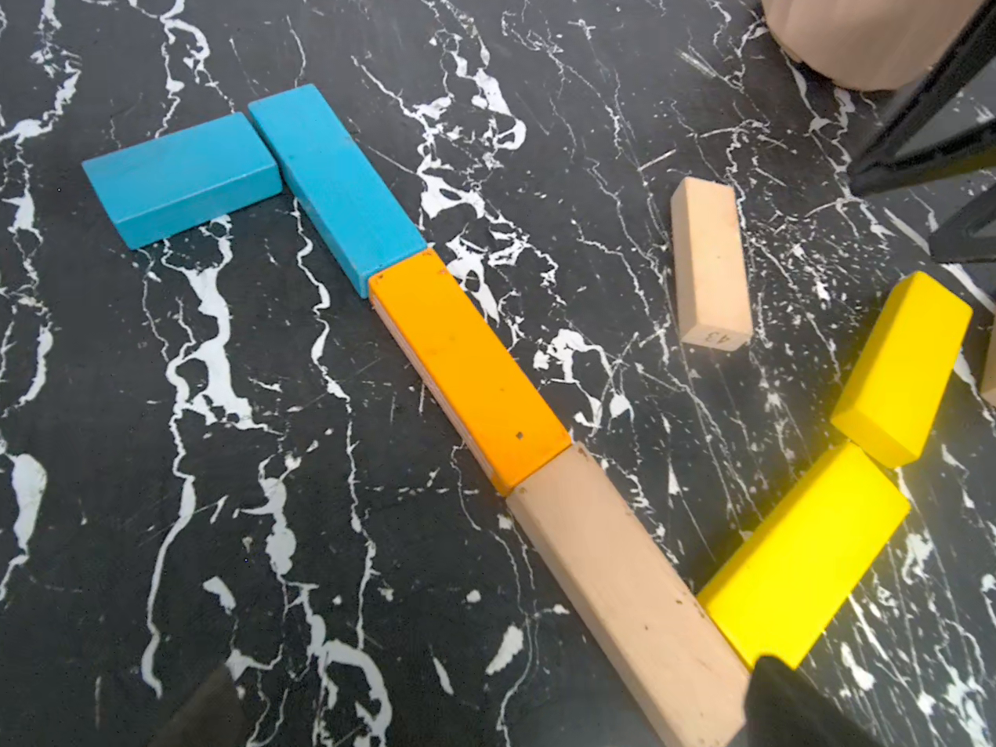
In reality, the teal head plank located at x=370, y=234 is 3.1 cm wide.
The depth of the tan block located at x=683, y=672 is 15.4 cm.
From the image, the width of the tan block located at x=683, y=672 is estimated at 3.1 cm.
